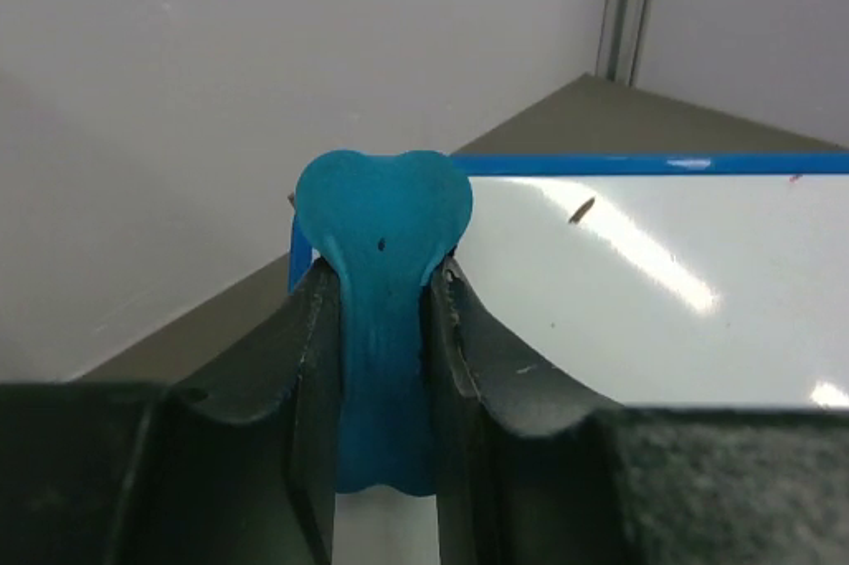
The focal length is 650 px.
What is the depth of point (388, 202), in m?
0.128
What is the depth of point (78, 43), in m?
0.265
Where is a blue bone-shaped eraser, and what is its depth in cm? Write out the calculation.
Location: (385, 218)
Edges: (378, 482), (384, 157)
Apparent span = sqrt((384 - 378)^2 + (482 - 157)^2) = 325 px
Actual span: about 6.3 cm
Depth = focal length * actual span / apparent span = 650 * 6.3 / 325 = 12.6 cm
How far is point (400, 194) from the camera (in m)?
0.129
